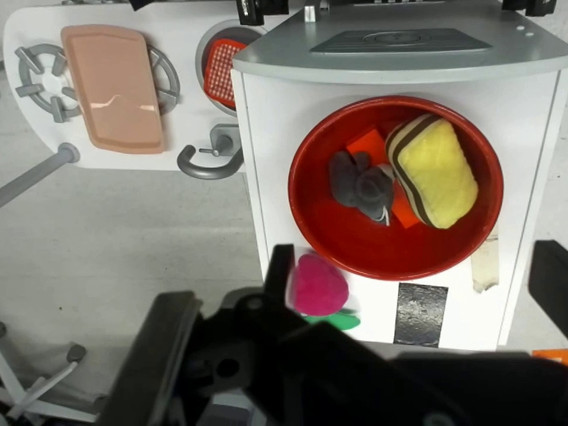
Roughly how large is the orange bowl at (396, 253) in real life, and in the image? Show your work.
Physical size: about 15.7 cm
Opposite edges: (288, 188), (502, 188)
Apparent size = 502 - 288 = 214 px
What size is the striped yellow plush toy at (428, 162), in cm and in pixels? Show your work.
Physical size: about 8.3 cm
Opposite edges: (411, 120), (454, 223)
Apparent size = sqrt((454 - 411)^2 + (223 - 120)^2) = 112 px
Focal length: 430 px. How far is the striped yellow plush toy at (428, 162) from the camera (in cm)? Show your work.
Distance = focal length * physical size / apparent size = 430 * 8.3 / 112 = 31.9 cm
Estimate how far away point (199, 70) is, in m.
0.744
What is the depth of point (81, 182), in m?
1.536
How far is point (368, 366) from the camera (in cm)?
8.6
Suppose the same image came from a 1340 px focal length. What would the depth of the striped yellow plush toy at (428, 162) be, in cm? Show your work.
Distance = focal length * physical size / apparent size = 1340 * 8.3 / 112 = 99.3 cm
